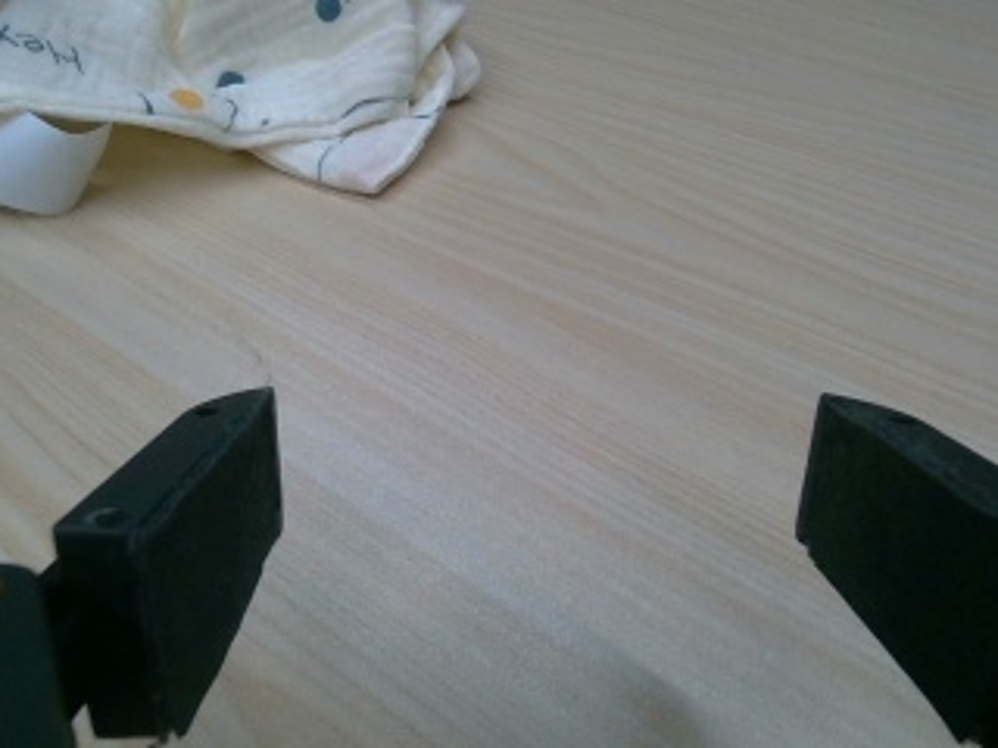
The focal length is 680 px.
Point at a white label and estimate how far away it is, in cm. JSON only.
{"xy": [23, 166], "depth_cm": 19.4}
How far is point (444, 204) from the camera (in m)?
0.218
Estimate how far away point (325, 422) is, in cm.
15.7
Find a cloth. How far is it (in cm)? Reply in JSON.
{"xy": [219, 60], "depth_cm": 23.2}
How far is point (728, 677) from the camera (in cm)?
12.3
